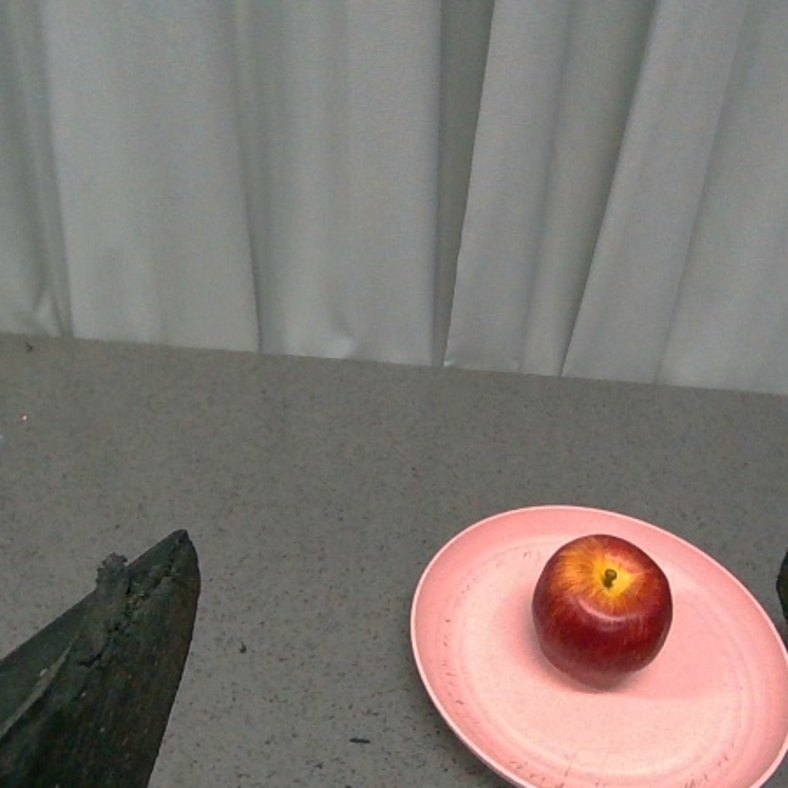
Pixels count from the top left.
1. From the wrist camera view, how far is the plate at pixel (670, 746) from the fingertips in cm? Number only.
34.6
2. For the fingers to point straight at the apple at pixel (603, 594), how much horizontal and vertical travel is needed in cm?
right by 9.2, then down by 20.3
3. find the forward offset of the apple at pixel (603, 594) from the fingertips along the tool axis
(in cm) Number only.
20.7
